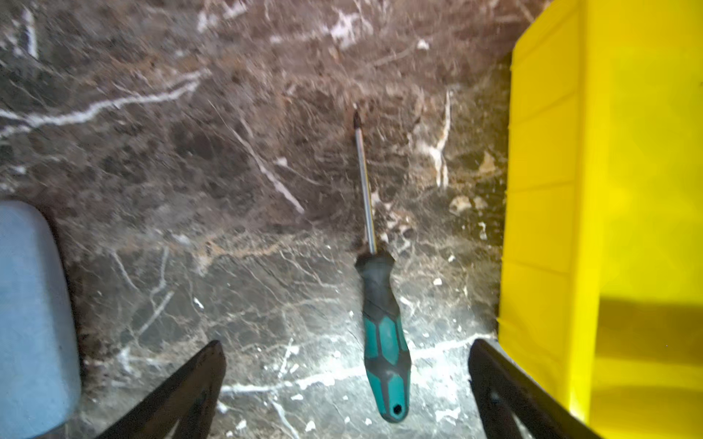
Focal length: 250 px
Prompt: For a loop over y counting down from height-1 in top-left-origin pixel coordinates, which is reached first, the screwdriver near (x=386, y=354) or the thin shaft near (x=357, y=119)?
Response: the screwdriver

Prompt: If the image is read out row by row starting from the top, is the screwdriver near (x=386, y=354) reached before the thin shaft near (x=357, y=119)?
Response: no

